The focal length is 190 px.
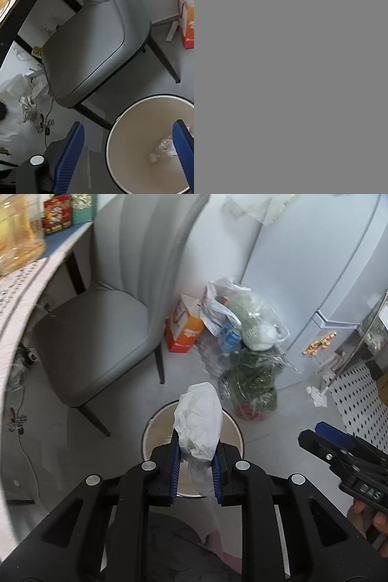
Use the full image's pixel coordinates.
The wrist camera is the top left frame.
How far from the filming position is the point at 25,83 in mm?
194

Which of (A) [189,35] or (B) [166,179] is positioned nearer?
(B) [166,179]

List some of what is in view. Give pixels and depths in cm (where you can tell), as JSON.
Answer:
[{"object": "trash bin", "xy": [136, 171], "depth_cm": 49.1}, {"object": "white tissue", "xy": [28, 109]}, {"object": "grey chair", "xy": [97, 24], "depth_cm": 67.0}]

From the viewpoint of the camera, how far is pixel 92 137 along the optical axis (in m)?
1.017

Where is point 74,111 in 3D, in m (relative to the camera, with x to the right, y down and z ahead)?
(-0.145, 0.092, 1.192)

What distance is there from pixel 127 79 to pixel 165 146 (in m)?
0.527

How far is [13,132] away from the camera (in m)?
0.183

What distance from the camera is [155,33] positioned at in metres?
1.049

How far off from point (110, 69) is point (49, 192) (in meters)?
0.517

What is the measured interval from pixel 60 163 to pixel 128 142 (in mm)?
431

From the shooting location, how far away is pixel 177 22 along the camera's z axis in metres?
0.941

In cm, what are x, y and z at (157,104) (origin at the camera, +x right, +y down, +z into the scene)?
(14.3, 2.1, 43.5)

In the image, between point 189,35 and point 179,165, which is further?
point 189,35

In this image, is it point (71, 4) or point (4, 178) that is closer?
point (4, 178)

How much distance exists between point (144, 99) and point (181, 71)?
0.551m

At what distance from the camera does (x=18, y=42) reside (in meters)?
1.136

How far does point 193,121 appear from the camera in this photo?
1.237 feet

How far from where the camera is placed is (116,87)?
1043 mm
